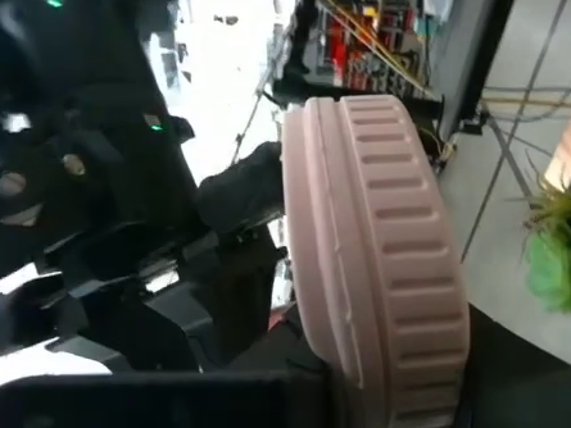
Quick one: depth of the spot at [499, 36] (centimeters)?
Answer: Roughly 72.6 centimeters
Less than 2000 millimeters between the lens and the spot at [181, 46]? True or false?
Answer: False
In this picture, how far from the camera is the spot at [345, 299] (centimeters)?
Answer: Roughly 6.3 centimeters
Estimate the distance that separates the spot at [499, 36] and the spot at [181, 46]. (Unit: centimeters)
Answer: Roughly 358.2 centimeters
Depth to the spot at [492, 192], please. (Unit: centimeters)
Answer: Roughly 285.3 centimeters
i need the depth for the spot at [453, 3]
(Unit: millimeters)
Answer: Roughly 867 millimeters
